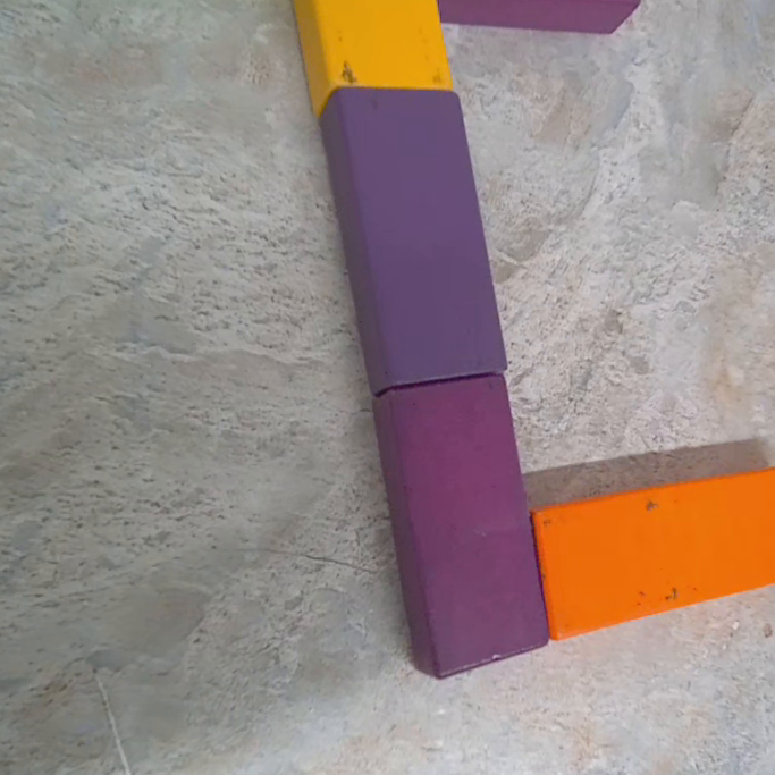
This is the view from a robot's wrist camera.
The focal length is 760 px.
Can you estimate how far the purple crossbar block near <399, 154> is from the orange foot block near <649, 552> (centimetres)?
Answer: 10.1 cm.
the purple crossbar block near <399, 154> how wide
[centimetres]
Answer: 3.0 cm.
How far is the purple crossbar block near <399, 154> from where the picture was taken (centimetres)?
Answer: 16.1 cm.
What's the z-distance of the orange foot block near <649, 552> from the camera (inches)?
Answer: 7.1 in.
